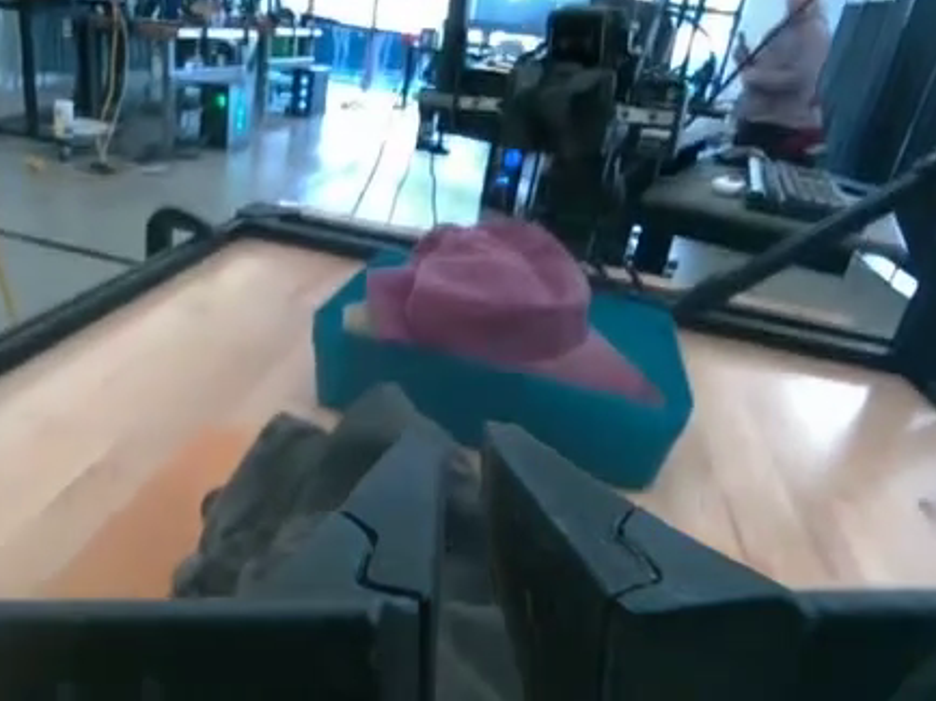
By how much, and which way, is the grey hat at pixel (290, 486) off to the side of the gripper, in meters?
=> 0.053 meters to the left
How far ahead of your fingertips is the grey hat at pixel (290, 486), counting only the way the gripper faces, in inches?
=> approximately 6.3 inches
